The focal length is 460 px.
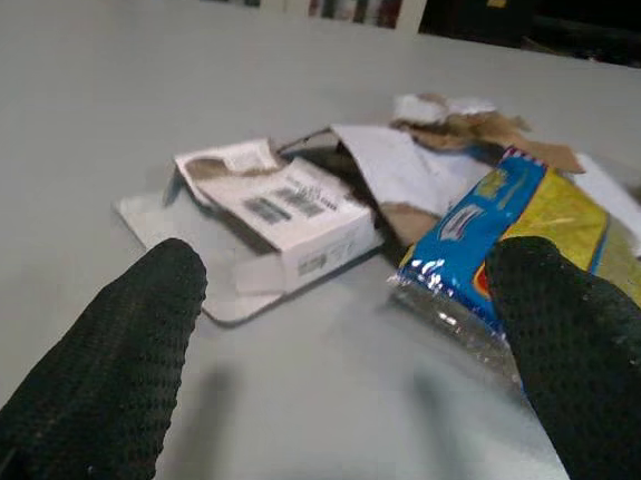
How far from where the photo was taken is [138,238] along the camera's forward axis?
8.00 inches

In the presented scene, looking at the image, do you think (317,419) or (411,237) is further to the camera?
(411,237)

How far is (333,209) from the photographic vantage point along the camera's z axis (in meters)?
0.207

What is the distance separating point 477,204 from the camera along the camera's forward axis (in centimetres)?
21.3

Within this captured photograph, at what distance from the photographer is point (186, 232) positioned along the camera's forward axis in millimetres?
207

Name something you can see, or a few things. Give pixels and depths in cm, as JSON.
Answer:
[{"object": "small white printed cardboard box", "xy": [284, 211], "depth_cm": 20.4}]

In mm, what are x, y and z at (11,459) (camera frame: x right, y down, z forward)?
(-35, 25, 51)

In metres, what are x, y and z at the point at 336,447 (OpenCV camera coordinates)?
(0.005, 0.066, 0.147)

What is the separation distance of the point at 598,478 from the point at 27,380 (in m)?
0.081

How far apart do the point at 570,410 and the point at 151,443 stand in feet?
0.217

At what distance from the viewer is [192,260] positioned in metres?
0.096

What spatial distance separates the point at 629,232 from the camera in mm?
225

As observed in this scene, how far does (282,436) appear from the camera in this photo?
5.79 inches

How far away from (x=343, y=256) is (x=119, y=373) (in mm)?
143

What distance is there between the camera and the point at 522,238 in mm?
92

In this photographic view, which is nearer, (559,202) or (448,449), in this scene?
(448,449)

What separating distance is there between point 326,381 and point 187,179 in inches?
4.59

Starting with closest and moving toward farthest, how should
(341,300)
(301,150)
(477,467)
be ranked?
(477,467) → (341,300) → (301,150)
